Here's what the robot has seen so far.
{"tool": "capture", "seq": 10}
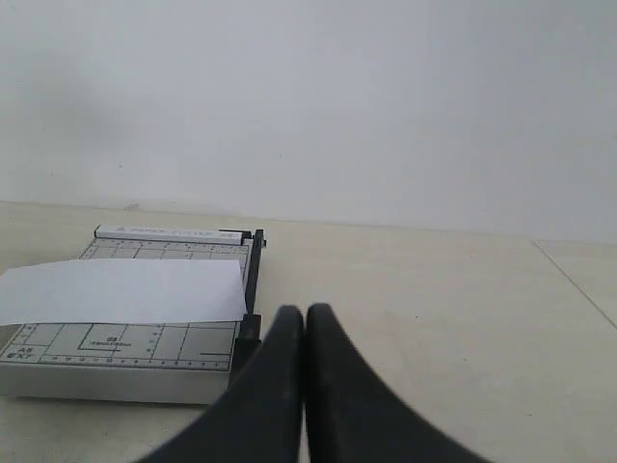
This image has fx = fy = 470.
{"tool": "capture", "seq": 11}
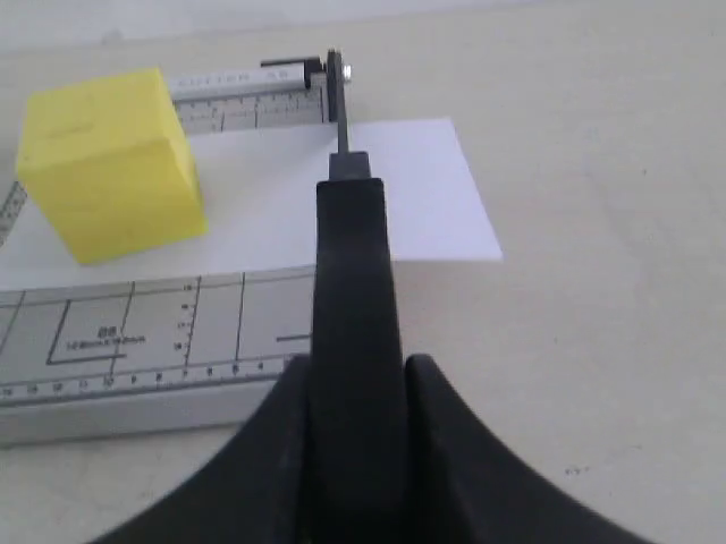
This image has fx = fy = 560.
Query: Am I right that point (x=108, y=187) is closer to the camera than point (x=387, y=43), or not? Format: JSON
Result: {"answer": true}
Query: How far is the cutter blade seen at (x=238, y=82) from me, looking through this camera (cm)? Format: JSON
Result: {"answer_cm": 34.7}
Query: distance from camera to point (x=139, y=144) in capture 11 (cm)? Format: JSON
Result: {"answer_cm": 23.3}
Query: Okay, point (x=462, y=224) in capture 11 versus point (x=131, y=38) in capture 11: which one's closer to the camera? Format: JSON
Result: {"answer": "point (x=462, y=224) in capture 11"}
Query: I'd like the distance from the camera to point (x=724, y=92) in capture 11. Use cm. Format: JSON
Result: {"answer_cm": 37.2}
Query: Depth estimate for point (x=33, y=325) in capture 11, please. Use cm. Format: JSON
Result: {"answer_cm": 24.4}
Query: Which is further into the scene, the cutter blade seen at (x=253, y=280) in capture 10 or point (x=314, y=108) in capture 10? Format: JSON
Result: {"answer": "point (x=314, y=108) in capture 10"}
